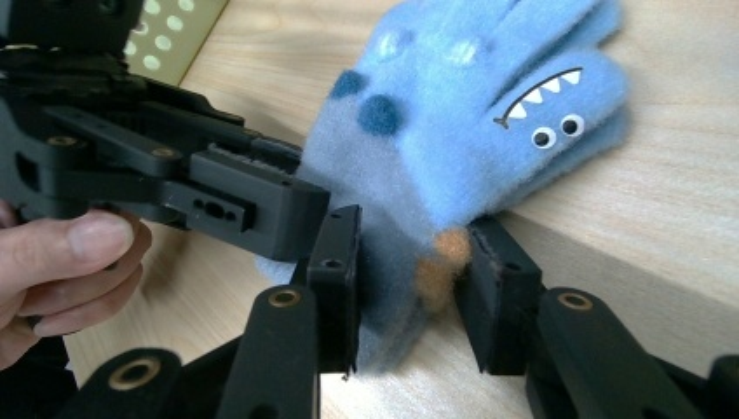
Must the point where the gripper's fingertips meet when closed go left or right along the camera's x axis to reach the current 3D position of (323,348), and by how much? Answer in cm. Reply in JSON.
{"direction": "left", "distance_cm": 1.8}

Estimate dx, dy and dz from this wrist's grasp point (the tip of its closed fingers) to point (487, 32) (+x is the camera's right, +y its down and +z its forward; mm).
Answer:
(27, -60, 2)

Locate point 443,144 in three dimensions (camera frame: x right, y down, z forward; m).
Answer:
(0.021, -0.018, 0.107)

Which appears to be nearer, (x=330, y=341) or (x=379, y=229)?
(x=330, y=341)

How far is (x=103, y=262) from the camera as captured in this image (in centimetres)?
12.3

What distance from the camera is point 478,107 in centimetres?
10.7

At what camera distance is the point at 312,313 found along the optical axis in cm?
6.2

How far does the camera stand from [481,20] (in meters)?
0.12

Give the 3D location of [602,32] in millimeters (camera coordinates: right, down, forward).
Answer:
(64, -48, 103)

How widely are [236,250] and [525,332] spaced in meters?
0.14

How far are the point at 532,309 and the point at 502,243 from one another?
0.01m

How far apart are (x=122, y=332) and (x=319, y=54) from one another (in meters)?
0.18

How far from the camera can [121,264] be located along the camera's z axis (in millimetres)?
164

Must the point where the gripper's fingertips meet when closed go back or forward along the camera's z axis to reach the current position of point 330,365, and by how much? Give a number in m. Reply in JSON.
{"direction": "back", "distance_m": 0.039}

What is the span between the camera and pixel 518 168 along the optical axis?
0.322ft

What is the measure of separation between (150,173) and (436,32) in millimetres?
96

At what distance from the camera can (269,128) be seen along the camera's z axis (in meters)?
0.19

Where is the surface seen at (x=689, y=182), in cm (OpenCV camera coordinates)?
(7.3, -0.6, 8.6)

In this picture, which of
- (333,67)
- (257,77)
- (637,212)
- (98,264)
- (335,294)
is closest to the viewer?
(335,294)

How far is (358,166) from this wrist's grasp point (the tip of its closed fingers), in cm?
2.3

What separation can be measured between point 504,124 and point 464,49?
1.07 inches

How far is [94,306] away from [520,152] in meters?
0.18

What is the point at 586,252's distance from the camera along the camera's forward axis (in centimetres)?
9.4

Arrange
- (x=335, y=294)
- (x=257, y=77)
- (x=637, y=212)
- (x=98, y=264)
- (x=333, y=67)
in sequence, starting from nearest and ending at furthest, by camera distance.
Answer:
1. (x=335, y=294)
2. (x=637, y=212)
3. (x=98, y=264)
4. (x=333, y=67)
5. (x=257, y=77)

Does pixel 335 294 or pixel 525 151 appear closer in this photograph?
pixel 335 294

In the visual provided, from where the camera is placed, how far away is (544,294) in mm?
67

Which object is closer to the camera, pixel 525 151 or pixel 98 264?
pixel 525 151
